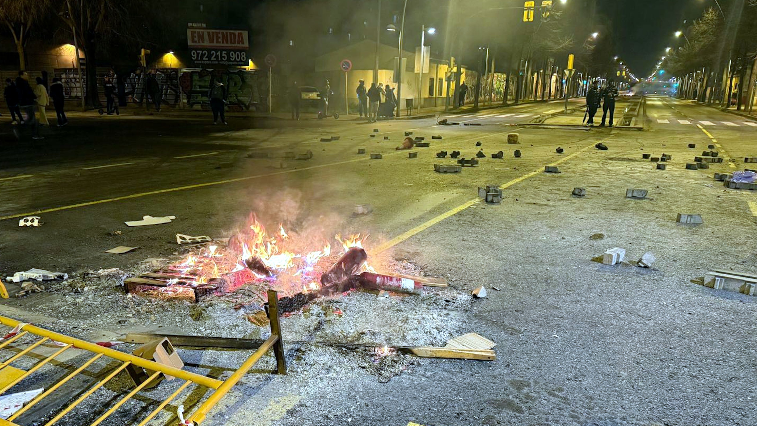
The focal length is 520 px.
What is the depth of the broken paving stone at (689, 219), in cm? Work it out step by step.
Endpoints: (676, 218), (702, 220)
Real span ≈ 27.8 cm
Span in the image = √((702 − 676)² + (220 − 218)²) = 26 px
Distance from the camera = focal length × real span ÷ span in the image = 520 × 27.8 ÷ 26 = 556.0 cm
